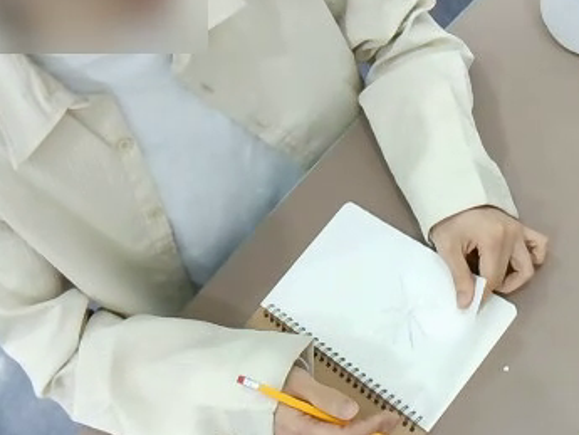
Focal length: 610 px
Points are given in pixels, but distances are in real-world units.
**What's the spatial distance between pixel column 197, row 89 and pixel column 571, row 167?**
37.9 cm

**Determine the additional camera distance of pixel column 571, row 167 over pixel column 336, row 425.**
10.3 cm

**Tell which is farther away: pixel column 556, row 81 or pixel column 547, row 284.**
pixel column 556, row 81

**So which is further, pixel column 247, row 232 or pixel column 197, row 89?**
pixel column 247, row 232

